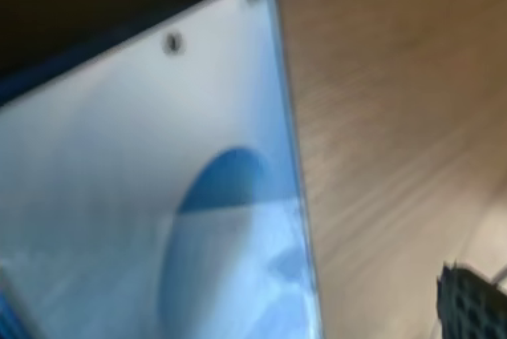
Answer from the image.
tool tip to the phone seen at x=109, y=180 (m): 0.045
